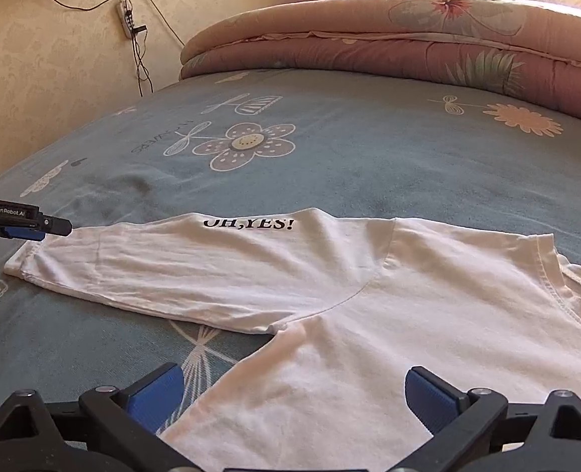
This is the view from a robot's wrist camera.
pixel of the folded pink quilt: x=435, y=52
